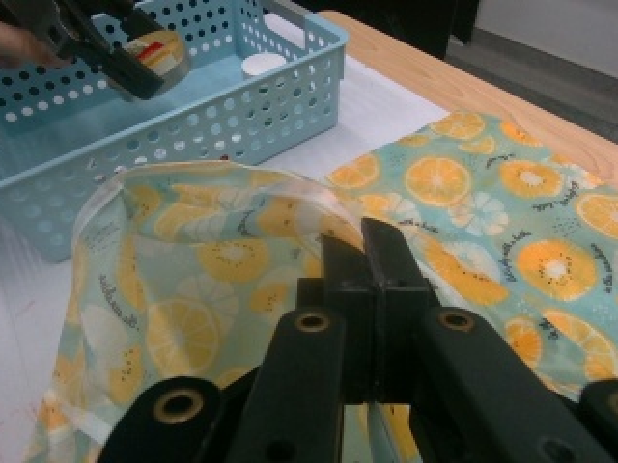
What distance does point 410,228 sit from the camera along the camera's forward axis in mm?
302

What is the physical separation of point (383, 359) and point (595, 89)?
1.73 metres

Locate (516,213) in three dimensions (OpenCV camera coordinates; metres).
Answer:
(0.150, -0.013, 0.300)

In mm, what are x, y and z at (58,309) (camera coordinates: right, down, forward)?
(-169, 53, 287)

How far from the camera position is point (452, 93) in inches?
17.70

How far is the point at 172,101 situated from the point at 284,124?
6.23 inches

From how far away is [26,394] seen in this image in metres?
0.25

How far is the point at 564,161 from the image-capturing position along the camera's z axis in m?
0.33

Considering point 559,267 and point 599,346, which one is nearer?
point 599,346

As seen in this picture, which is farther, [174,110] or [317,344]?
[174,110]

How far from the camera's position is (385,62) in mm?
503

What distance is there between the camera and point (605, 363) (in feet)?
0.74

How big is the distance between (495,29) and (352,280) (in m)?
1.87

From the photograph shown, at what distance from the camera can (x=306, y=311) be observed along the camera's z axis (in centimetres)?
7.4

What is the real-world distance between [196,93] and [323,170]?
18.7 cm

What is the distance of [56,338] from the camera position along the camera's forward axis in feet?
0.90

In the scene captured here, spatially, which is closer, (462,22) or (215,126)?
(215,126)

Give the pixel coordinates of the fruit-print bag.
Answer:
(201, 232)
